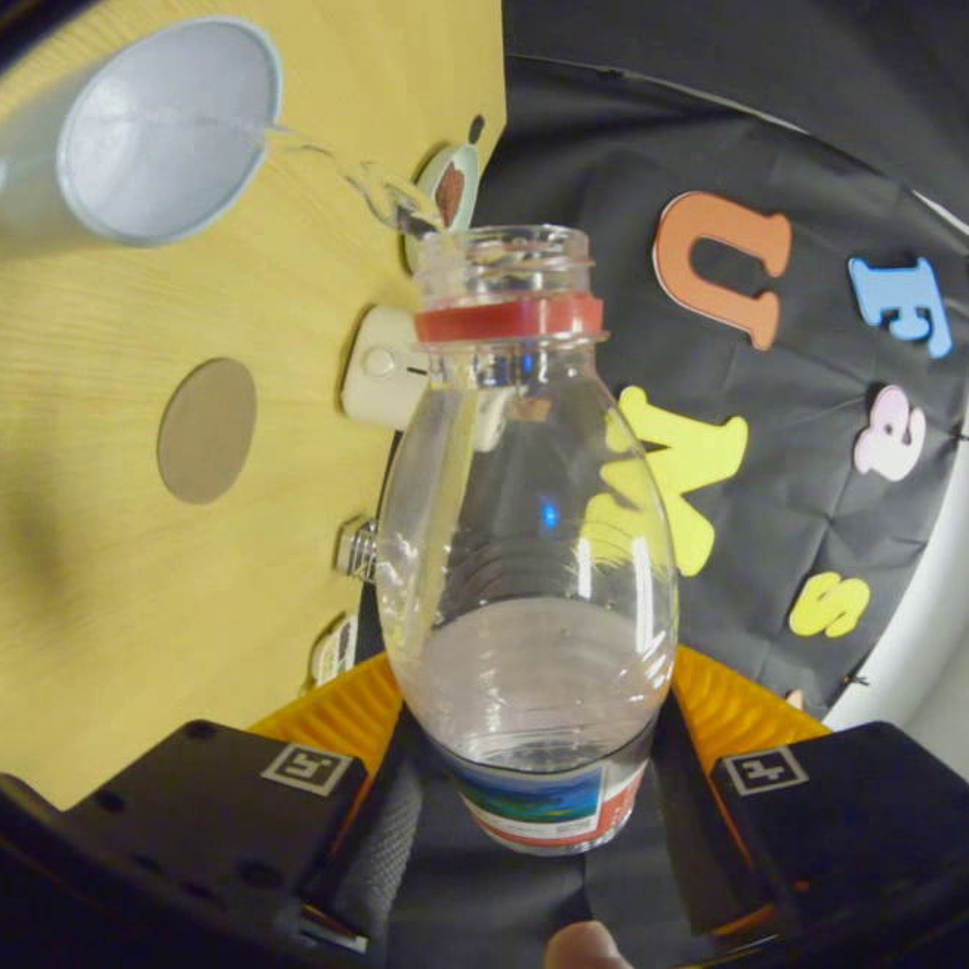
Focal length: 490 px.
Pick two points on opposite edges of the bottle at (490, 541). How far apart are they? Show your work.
Actual size ~ 5.7 cm
Endpoints: (376, 546), (669, 535)
Size in pixels = sqrt((669 - 376)**2 + (546 - 535)**2) = 293 px
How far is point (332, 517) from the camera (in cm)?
56.4
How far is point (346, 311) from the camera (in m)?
0.46
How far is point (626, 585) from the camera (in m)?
0.09
